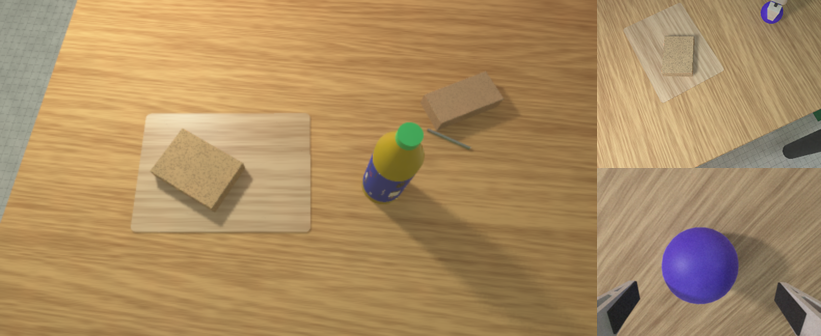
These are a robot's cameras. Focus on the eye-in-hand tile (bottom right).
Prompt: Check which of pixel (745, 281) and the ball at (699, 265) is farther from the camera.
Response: Pixel (745, 281)

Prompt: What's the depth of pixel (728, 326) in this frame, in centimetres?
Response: Approximately 19.7 cm

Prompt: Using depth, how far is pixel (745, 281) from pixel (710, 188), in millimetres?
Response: Approximately 113 mm

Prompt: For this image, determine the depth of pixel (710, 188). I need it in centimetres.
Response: Approximately 13.6 cm

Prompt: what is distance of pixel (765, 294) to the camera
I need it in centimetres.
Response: Approximately 18.2 cm

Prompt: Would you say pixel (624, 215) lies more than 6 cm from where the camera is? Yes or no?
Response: Yes

